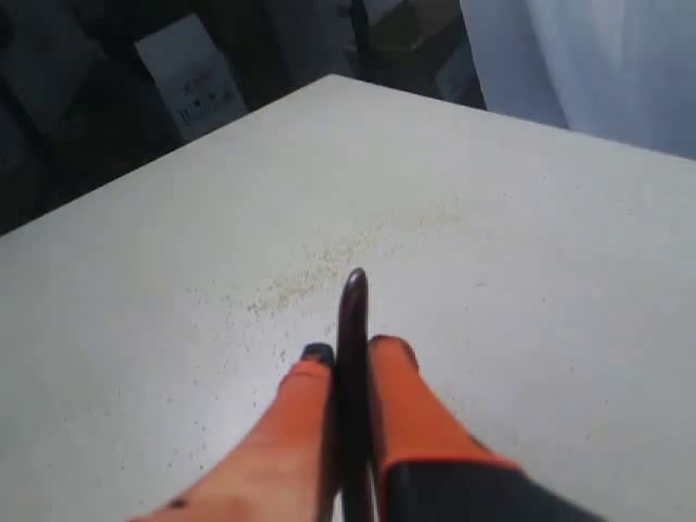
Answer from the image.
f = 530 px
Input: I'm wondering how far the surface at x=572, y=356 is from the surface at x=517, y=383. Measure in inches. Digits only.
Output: 1.6
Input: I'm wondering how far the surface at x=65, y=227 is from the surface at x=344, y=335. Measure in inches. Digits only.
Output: 23.8
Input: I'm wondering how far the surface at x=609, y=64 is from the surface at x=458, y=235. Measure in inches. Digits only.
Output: 13.8
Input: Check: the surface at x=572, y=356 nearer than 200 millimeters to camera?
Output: No.
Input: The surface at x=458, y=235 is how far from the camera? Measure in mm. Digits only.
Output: 455
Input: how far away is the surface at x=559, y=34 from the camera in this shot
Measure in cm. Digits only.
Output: 67.1
